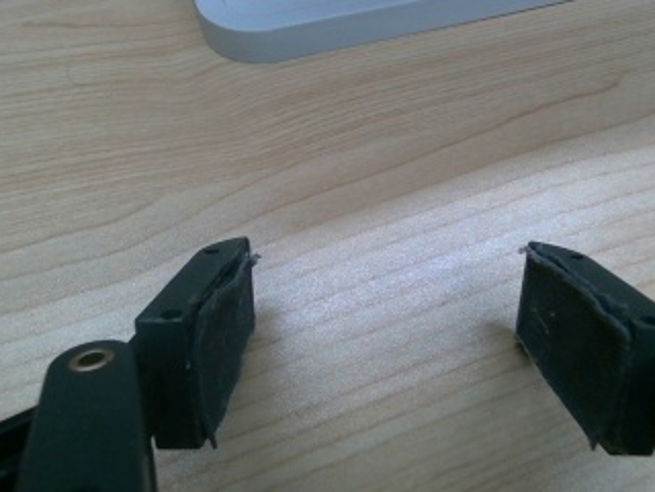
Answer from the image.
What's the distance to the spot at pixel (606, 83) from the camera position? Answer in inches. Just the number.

5.9

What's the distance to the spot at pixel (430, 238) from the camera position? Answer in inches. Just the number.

4.7

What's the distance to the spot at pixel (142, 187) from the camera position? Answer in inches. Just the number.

5.1

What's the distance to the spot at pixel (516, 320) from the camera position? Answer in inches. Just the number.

4.1

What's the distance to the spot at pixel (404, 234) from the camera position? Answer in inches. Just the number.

4.7

